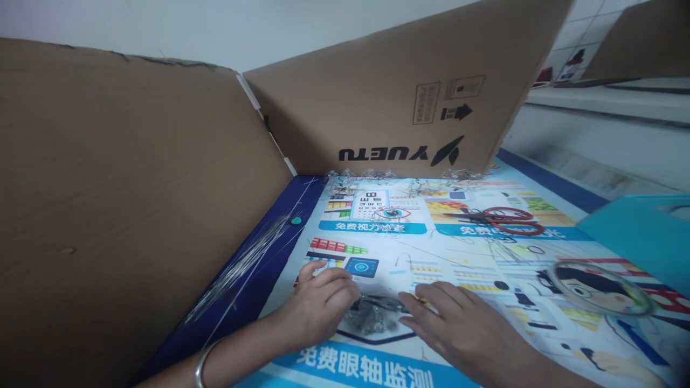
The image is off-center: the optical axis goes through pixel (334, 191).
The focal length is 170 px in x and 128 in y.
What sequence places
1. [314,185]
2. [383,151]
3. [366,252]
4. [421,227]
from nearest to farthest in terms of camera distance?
[366,252], [421,227], [383,151], [314,185]

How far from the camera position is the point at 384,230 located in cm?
39.2

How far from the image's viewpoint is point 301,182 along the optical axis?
2.262 feet

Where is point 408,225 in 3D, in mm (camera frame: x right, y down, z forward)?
(172, 103, 394)

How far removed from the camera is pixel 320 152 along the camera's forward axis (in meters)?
0.627

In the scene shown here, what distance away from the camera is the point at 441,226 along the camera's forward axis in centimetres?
37.8

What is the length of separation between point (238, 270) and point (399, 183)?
523 mm

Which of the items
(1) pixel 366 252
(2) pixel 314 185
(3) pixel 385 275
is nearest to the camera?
(3) pixel 385 275

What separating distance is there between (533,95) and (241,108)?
1.011 m

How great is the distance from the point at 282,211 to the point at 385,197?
0.320m

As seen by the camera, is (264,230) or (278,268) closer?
(278,268)

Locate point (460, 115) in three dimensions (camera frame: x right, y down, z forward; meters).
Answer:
(0.299, -0.242, 0.404)

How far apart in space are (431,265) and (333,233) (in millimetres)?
208

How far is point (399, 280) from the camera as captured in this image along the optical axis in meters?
0.292

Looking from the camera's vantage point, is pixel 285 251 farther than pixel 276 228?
No

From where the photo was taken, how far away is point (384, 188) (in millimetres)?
545

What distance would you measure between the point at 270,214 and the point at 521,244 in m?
0.578

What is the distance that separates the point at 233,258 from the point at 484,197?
642 millimetres

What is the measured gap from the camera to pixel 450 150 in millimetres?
471

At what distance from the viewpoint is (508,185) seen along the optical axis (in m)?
0.460

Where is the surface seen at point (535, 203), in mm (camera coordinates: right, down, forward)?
(466, 35, 394)

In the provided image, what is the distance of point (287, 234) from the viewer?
0.440 meters

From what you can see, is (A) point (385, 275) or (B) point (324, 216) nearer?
(A) point (385, 275)
